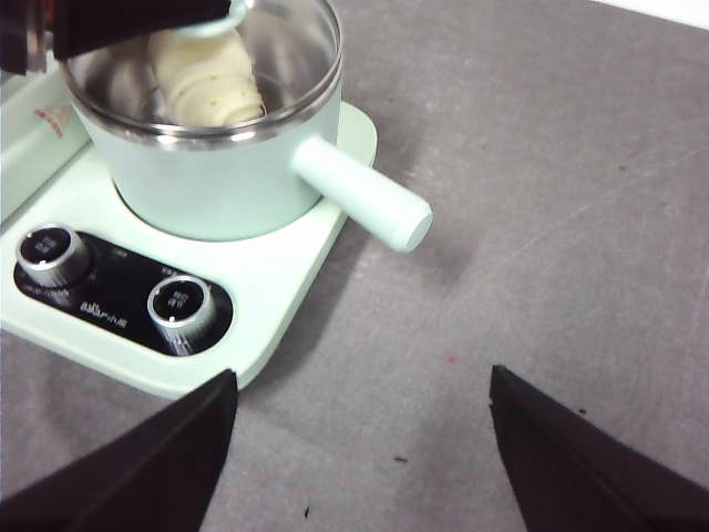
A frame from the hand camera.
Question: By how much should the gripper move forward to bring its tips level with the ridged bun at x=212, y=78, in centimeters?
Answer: 20.9 centimeters.

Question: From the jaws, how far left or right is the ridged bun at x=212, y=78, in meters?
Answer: 0.089 meters to the left.

